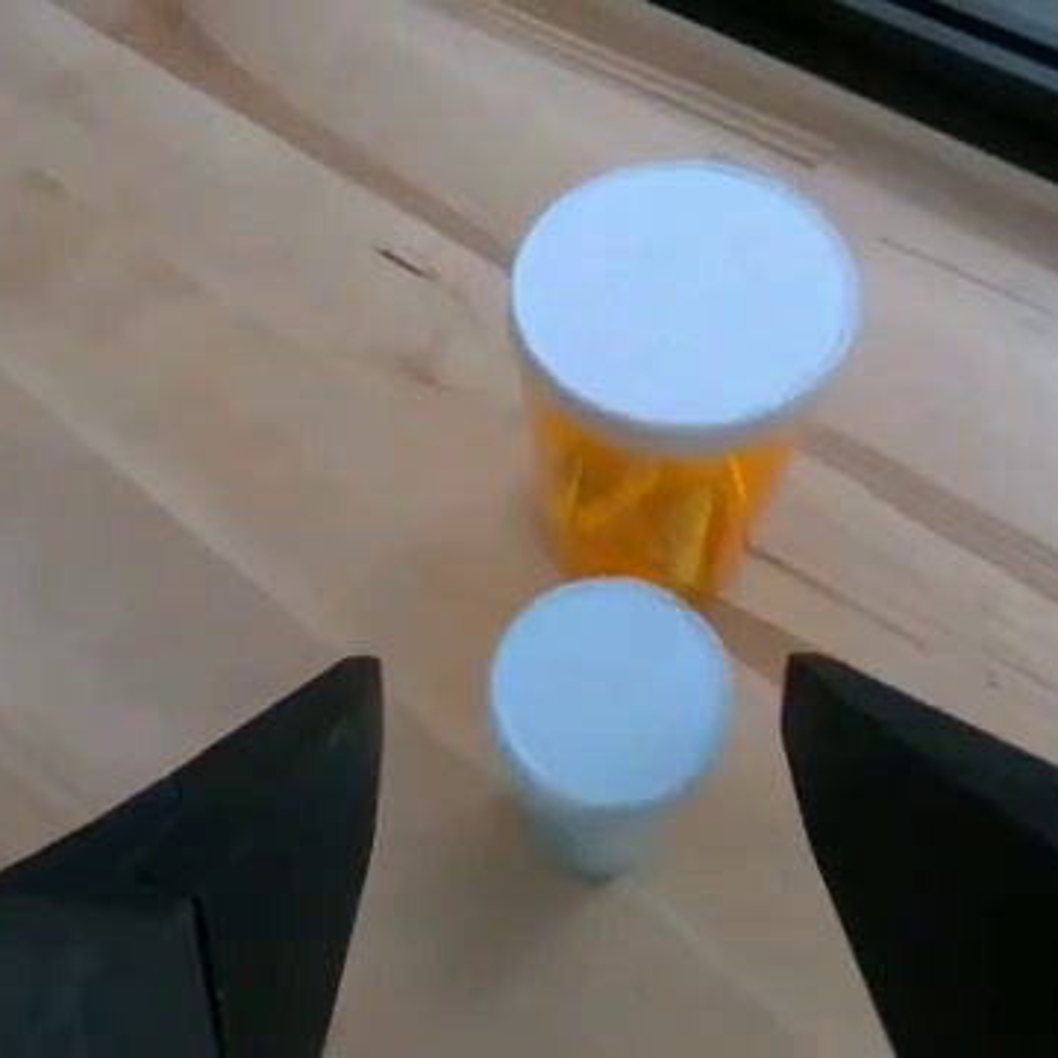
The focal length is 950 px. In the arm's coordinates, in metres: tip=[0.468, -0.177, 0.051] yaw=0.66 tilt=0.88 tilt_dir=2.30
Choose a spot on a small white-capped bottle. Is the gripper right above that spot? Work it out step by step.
Small white-capped bottle: at (609, 721)
Where the gripper would land: (602, 707)
Error right in the picture ≈ 0.001 m
Error up in the picture ≈ -0.002 m
Picture right, in the arm's axes = (cos(yaw), sin(yaw)) = (cos(0.66), sin(0.66)) = (0.790, 0.613)
Picture up, in the arm's axes = (-sin(yaw), cos(yaw)) = (-0.613, 0.790)
Move = error right × picture right + error up × picture up = 0.001 × (0.790, 0.613) + (-0.002) × (-0.613, 0.790) = (0.002, -0.001) m
New position = tip + move = (0.468, -0.177) + (0.002, -0.001) = (0.470, -0.178) m
Length of the move = √(0.002² + (-0.001)²) = 0.002 m
Lined up (within 0.02 m)? 0.002 < 0.02, so yes
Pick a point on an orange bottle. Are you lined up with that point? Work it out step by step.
Orange bottle: at (680, 371)
Where the gripper would land: (602, 707)
Error right in the picture ≈ 0.011 m
Error up in the picture ≈ 0.036 m
Picture right, in the arm's axes = (cos(yaw), sin(yaw)) = (cos(0.66), sin(0.66)) = (0.790, 0.613)
Picture up, in the arm's axes = (-sin(yaw), cos(yaw)) = (-0.613, 0.790)
Move = error right × picture right + error up × picture up = 0.011 × (0.790, 0.613) + 0.036 × (-0.613, 0.790) = (-0.013, 0.035) m
New position = tip + move = (0.468, -0.177) + (-0.013, 0.035) = (0.455, -0.142) m
Length of the move = √((-0.013)² + 0.035²) = 0.037 m
Lined up (within 0.02 m)? 0.037 ≥ 0.02, so no
